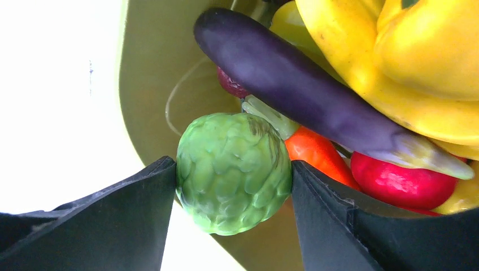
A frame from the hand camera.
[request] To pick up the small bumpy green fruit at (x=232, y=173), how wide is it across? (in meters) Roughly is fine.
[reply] 0.06 m
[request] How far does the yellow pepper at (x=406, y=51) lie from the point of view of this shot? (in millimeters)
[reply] 96 mm
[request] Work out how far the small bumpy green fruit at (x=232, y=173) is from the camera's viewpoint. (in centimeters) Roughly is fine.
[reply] 11 cm
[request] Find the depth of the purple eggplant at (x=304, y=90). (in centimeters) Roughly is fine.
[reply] 16 cm
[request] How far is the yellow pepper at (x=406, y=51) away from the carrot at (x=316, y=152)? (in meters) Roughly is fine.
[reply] 0.13 m
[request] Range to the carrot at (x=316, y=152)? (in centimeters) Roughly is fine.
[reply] 22 cm
